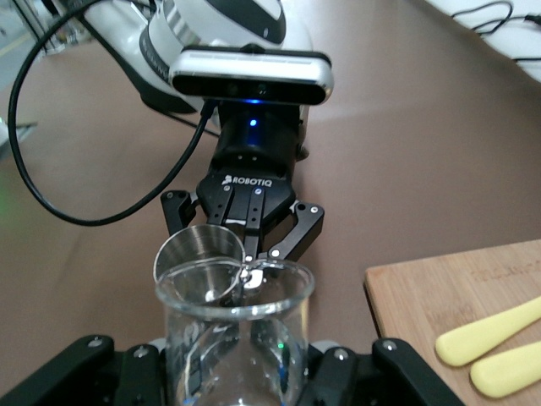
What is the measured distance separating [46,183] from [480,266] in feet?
1.97

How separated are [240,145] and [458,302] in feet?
0.69

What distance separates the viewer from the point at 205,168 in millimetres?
475

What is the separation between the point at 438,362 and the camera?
23.0cm

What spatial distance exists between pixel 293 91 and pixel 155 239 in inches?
10.92

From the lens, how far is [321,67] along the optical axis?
180 mm

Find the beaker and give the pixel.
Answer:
(232, 329)

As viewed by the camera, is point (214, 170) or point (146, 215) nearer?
point (214, 170)

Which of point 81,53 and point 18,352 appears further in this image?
point 81,53

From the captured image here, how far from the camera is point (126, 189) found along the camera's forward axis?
1.552 feet

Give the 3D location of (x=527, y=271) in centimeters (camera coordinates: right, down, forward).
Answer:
(20.9, 5.5, 26.6)

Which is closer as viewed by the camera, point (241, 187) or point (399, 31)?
point (241, 187)

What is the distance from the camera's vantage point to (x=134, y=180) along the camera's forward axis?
48.6 cm

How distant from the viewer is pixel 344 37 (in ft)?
2.41

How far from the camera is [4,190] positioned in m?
0.53

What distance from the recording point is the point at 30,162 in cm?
58.2

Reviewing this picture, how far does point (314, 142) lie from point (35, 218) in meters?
0.41

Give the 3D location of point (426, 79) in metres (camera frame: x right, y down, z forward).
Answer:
(0.258, -0.208, 0.544)
